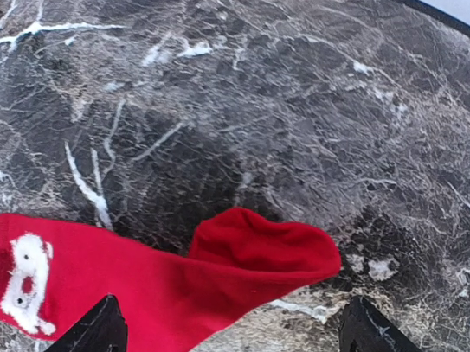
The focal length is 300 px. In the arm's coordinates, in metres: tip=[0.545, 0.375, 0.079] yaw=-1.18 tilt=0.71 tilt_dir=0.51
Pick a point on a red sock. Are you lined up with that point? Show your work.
Red sock: at (45, 271)
Where the gripper would land if lowered straight down: (242, 282)
Error right in the image ≈ -0.120 m
Error up in the image ≈ -0.008 m (measured parallel to the ground, though from here the point appears above the landing spot)
Image right, in the arm's axes = (cos(yaw), sin(yaw)) = (cos(-1.18), sin(-1.18)) = (0.381, -0.925)
Image up, in the arm's axes = (-sin(yaw), cos(yaw)) = (0.925, 0.381)
Move = error right × image right + error up × image up = -0.120 × (0.381, -0.925) + (-0.008) × (0.925, 0.381) = (-0.053, 0.108) m
Target = tip + move = (0.545, 0.375) + (-0.053, 0.108) = (0.492, 0.483) m
Length of the move = √((-0.053)² + 0.108²) = 0.120 m
Lined up (within 0.02 m)? 0.120 ≥ 0.02, so no
